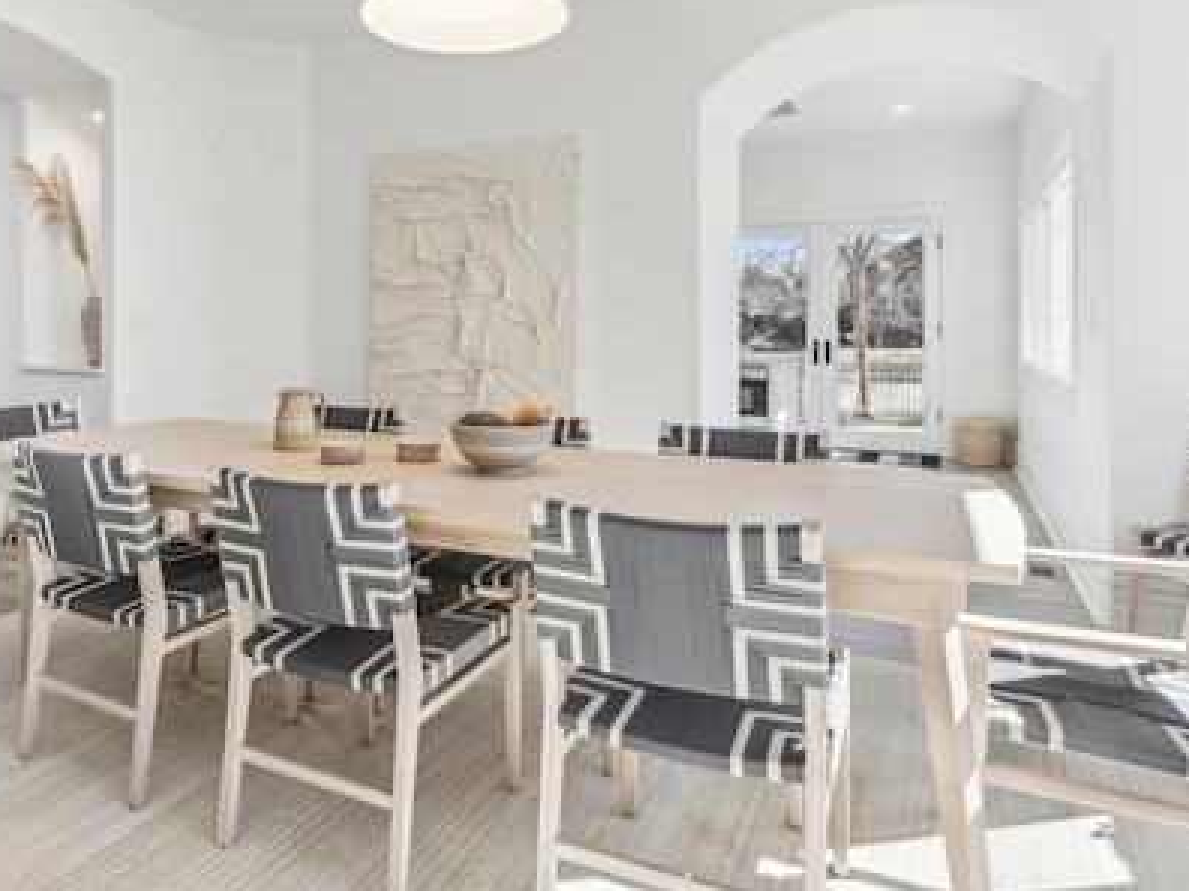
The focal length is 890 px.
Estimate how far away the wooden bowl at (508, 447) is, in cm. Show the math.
Edge pixels: (452, 443), (553, 444)
True span ≈ 24.1 cm
Span in the image = √((553 - 452)² + (444 - 443)²) = 101 px
Distance from the camera = focal length × true span / span in the image = 890 × 24.1 / 101 = 212.4 cm
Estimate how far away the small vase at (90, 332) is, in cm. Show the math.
Edge pixels: (91, 296), (91, 368)
True span ≈ 41.0 cm
Span in the image = 368 - 296 = 72 px
Distance from the camera = focal length × true span / span in the image = 890 × 41.0 / 72 = 506.8 cm
